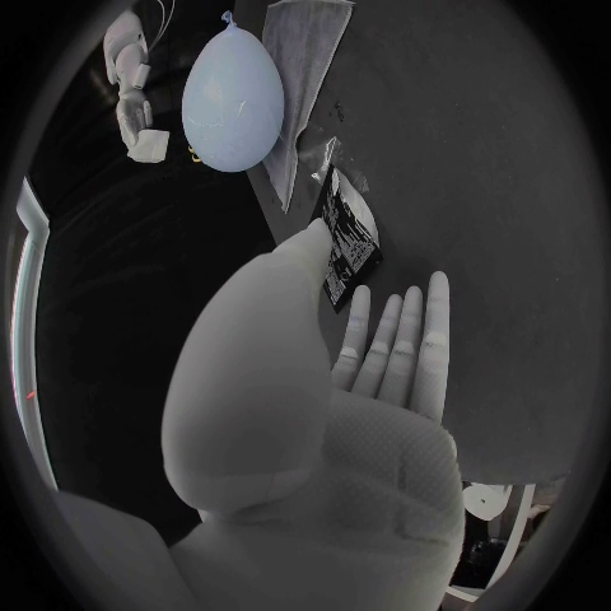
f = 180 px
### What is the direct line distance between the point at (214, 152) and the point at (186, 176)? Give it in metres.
0.900 metres.

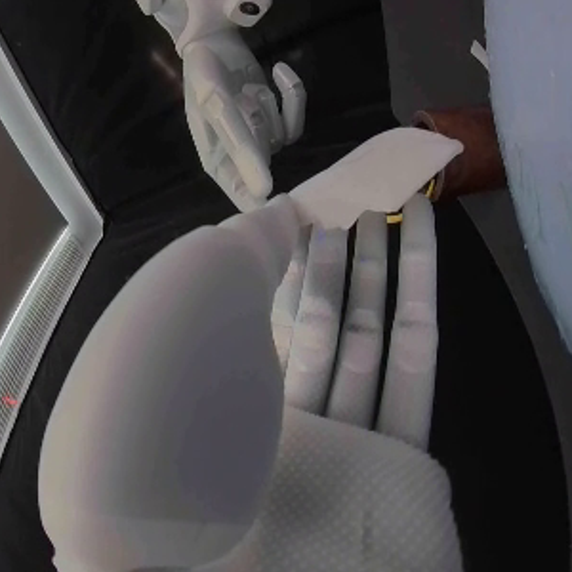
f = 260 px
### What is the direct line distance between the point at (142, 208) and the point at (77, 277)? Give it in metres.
0.495 metres.

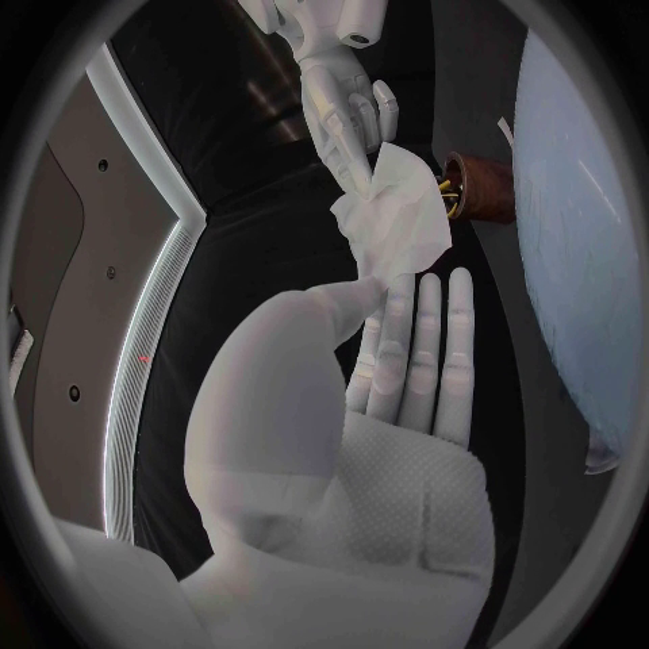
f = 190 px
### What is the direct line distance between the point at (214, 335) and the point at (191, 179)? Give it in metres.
1.092 metres.

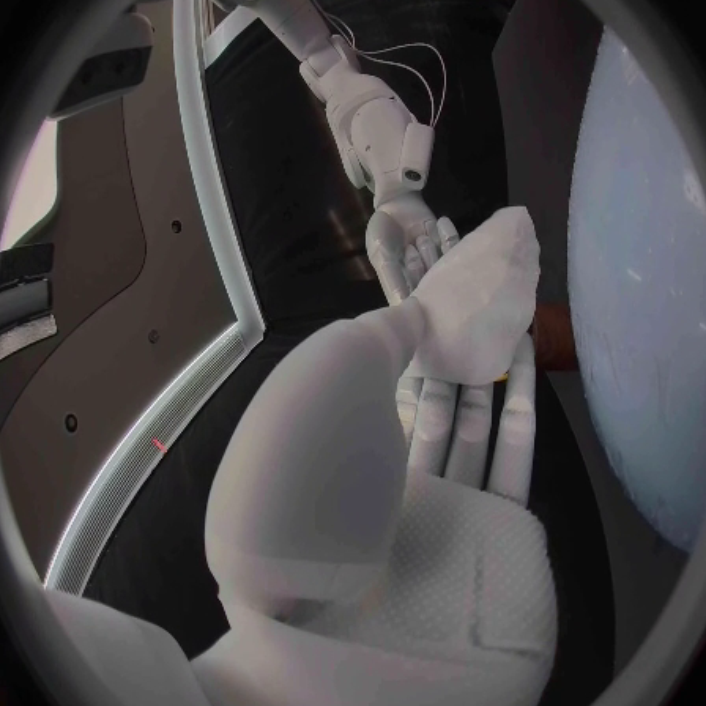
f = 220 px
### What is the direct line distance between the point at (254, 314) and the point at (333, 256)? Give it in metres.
0.743 metres.

